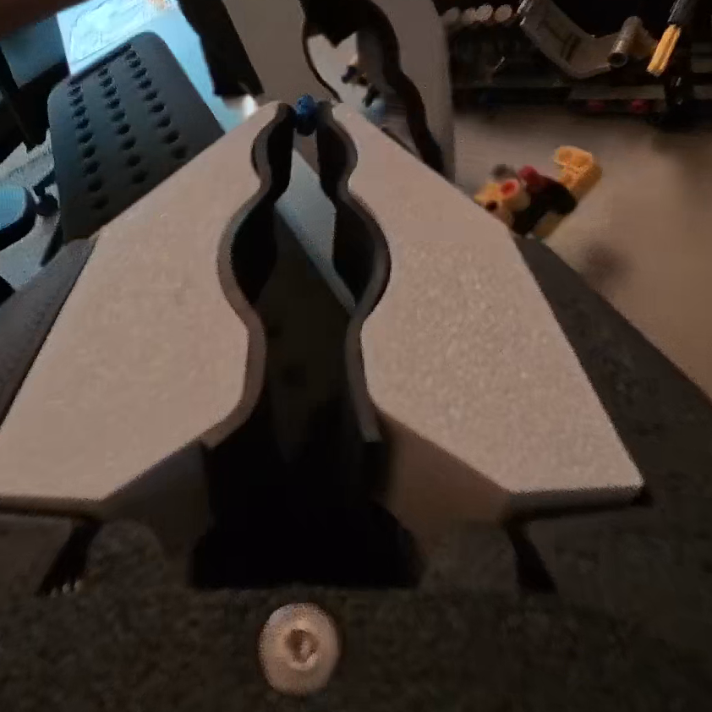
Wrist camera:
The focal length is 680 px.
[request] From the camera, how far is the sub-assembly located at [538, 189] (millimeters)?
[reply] 207 mm
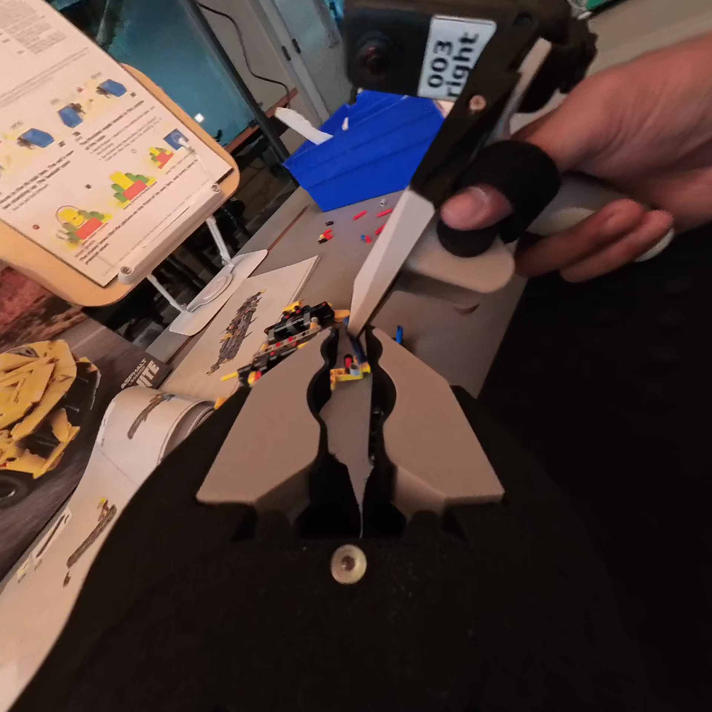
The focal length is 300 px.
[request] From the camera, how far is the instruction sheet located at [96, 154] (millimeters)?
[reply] 428 mm
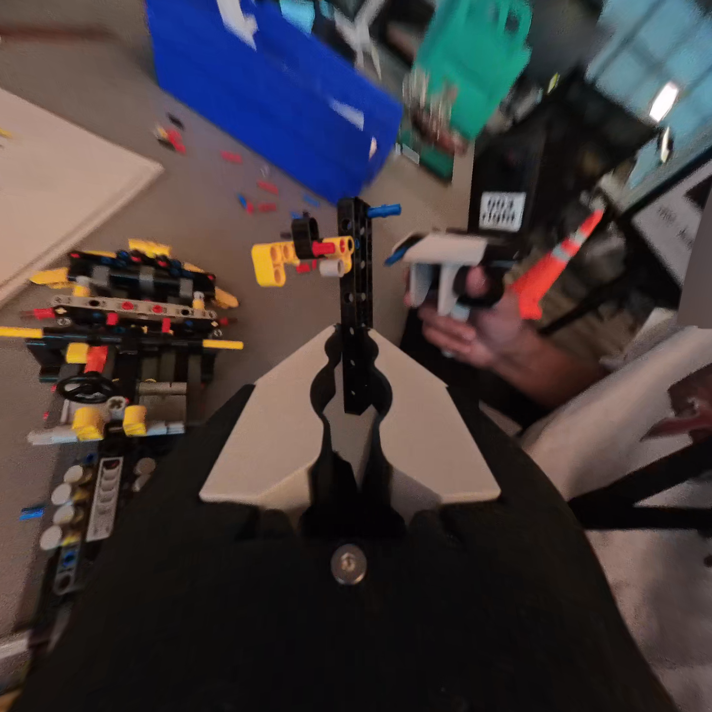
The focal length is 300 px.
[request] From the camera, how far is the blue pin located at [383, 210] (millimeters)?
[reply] 138 mm
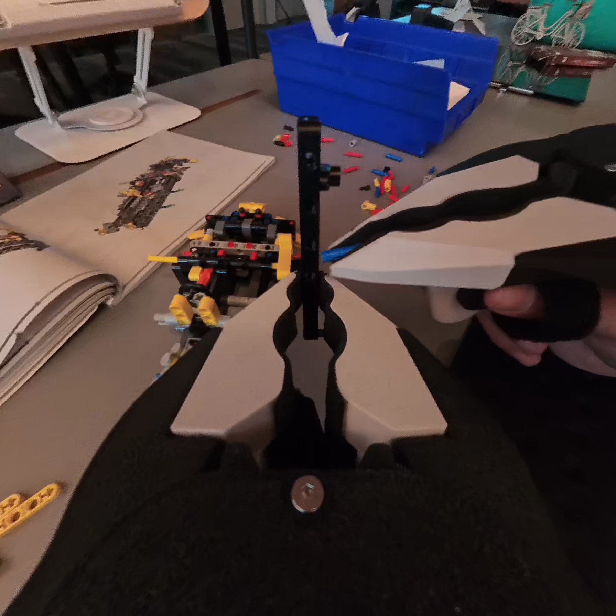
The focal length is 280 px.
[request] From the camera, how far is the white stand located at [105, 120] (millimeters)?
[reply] 414 mm
